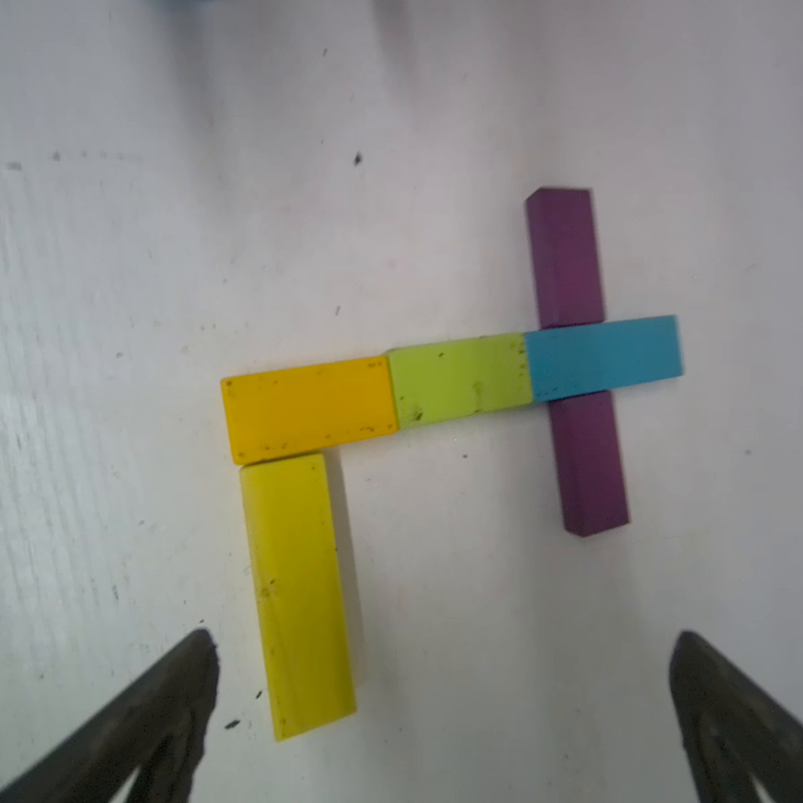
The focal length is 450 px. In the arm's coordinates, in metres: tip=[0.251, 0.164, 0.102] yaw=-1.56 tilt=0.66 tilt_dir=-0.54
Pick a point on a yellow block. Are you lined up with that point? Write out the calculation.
Yellow block: pixel (298, 591)
Where the gripper would land if lowered straight down: (344, 550)
Error right in the image ≈ -0.019 m
Error up in the image ≈ -0.010 m
Image right, in the arm's axes = (cos(yaw), sin(yaw)) = (cos(-1.56), sin(-1.56)) = (0.011, -1.000)
Image up, in the arm's axes = (-sin(yaw), cos(yaw)) = (1.000, 0.011)
Move = error right * image right + error up * image up = -0.019 * (0.011, -1.000) + (-0.010) * (1.000, 0.011) = (-0.010, 0.019) m
New position = tip + move = (0.251, 0.164) + (-0.010, 0.019) = (0.241, 0.183) m
Distance to move = sqrt((-0.010)^2 + 0.019^2) = 0.021 m
Lined up (within 0.02 m)? 0.021 >= 0.02, so no
